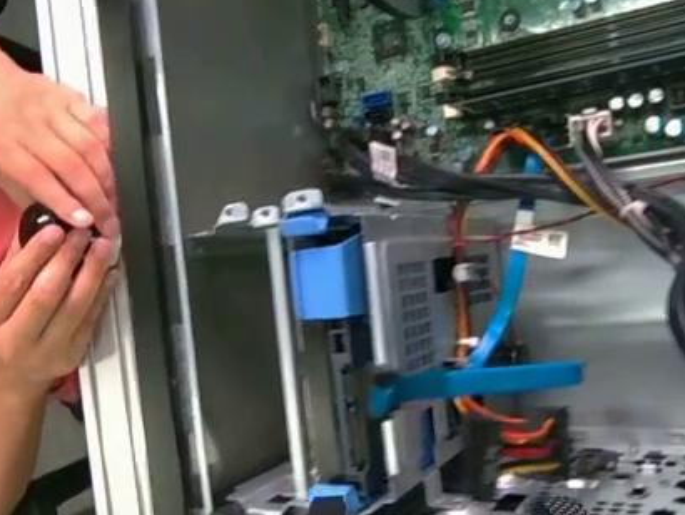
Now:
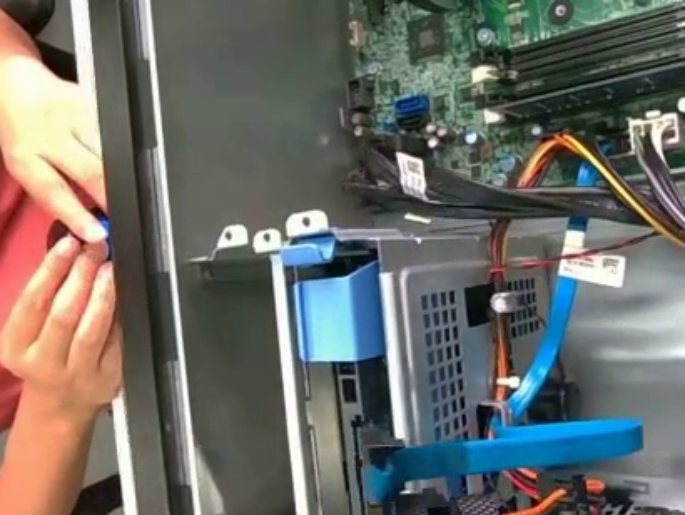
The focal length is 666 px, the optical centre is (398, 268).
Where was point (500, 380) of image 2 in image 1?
[461, 340]
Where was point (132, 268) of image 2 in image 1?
[140, 242]
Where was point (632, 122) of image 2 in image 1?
[571, 118]
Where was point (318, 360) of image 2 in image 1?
[311, 317]
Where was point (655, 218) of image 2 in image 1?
[592, 198]
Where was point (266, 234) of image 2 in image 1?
[265, 210]
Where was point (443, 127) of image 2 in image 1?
[406, 121]
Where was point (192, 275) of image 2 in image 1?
[190, 249]
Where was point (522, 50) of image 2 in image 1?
[476, 54]
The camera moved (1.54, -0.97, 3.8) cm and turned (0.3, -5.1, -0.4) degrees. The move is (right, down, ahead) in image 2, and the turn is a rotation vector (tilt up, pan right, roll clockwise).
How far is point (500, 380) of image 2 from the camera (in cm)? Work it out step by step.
Same point in image 1: (461, 340)
Lens distortion: small
With the camera's turn undone = (461, 340) rotated by (-0.3, 5.1, 0.4) degrees = (521, 345)
Parallax in y = 345 − 380 = -35 px
Pixels from centre = 345 − 268 = 77 px
Depth = (focal length × move down − pixels from centre × move ahead) ÷ parallax = (666 × (-0.97) − 77 × 3.8) ÷ (-35) = (-646.02 − 292.6) ÷ (-35) = -938.62 ÷ (-35) = 26.8 cm
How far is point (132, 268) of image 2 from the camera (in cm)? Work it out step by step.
Same point in image 1: (140, 242)
Lens distortion: small
With the camera's turn undone = (140, 242) rotated by (-0.3, 5.1, 0.4) degrees = (206, 245)
Parallax in x = 206 − 132 = 74 px
Pixels from centre = 206 − 398 = -192 px
Depth = (focal length × move right − pixels from centre × move ahead) ÷ parallax = (666 × 1.54 − (-192) × 3.8) ÷ 74 = (1025.64 − (-729.6)) ÷ 74 = 1755.24 ÷ 74 = 23.7 cm
